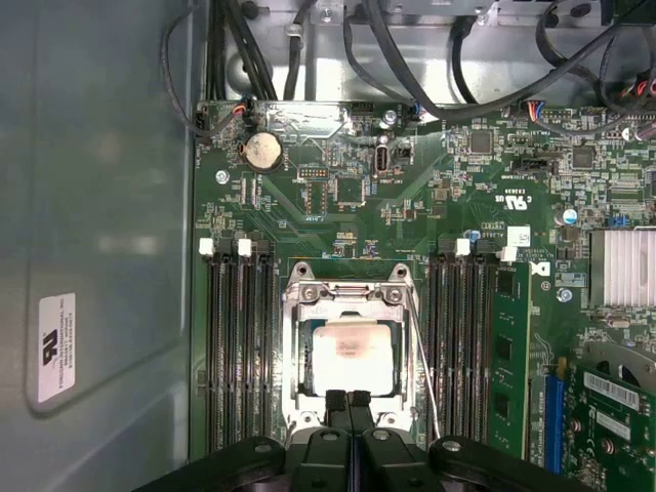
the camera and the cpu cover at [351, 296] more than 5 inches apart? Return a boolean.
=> true
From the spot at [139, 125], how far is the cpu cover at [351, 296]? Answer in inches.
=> about 5.2 inches
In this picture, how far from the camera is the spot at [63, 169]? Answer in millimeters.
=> about 123 millimeters
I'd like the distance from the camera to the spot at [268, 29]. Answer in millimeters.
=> about 247 millimeters
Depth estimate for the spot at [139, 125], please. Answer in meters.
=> about 0.173 meters
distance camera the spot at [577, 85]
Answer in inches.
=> about 9.4 inches
